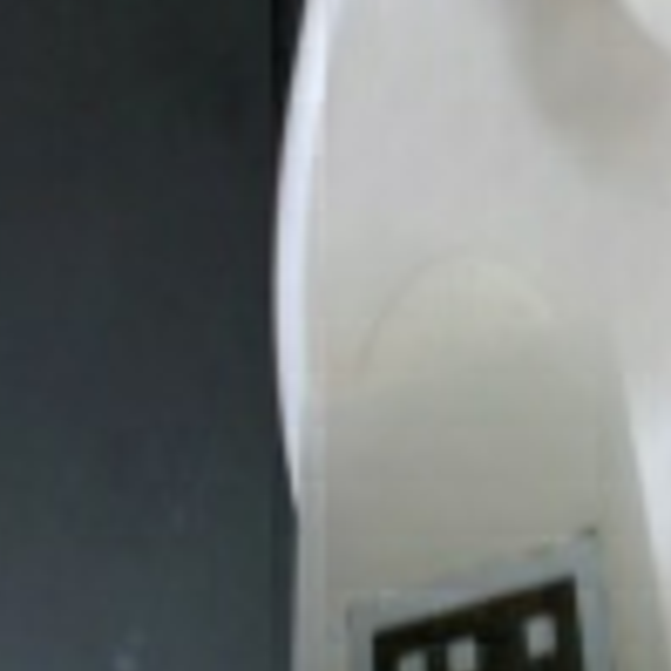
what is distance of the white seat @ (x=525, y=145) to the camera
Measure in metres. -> Roughly 0.141 metres from the viewpoint.
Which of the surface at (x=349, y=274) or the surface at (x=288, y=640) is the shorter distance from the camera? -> The surface at (x=349, y=274), I think.
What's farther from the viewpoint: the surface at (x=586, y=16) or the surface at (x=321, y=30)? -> My answer is the surface at (x=586, y=16).
